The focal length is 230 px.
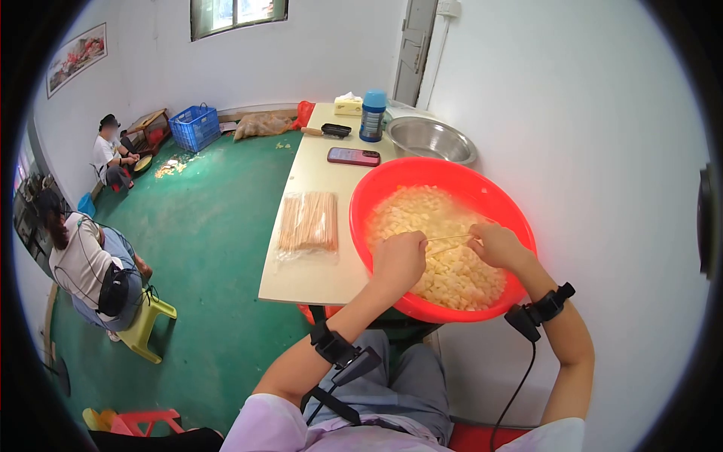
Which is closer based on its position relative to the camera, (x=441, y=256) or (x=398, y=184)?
(x=441, y=256)

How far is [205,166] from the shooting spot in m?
1.85

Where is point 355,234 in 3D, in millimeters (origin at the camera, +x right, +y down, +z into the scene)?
(-18, 23, 370)

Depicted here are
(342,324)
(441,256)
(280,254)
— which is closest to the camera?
(342,324)

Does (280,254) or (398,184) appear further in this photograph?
(398,184)

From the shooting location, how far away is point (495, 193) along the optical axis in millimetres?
514

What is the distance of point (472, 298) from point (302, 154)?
0.65m

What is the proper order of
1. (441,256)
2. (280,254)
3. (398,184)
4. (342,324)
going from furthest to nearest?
(398,184), (280,254), (441,256), (342,324)

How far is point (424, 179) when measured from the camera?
572 millimetres

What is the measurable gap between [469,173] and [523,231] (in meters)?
0.20

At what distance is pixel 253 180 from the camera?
177.6cm

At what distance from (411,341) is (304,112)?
90.89 inches

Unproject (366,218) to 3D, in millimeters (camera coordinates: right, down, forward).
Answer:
(-1, -2, 480)

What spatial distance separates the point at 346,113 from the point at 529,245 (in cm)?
89.8

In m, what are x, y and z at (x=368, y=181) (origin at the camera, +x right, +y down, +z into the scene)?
(0.003, -0.078, 0.459)

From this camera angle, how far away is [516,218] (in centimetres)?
46.8

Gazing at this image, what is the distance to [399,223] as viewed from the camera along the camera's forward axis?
47.4 centimetres

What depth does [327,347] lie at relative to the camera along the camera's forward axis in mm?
247

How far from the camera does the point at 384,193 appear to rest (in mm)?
520

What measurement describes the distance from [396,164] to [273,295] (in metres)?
0.38

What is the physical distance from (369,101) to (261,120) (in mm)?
1926

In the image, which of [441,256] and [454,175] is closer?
[441,256]

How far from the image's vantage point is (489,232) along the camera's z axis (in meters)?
0.32
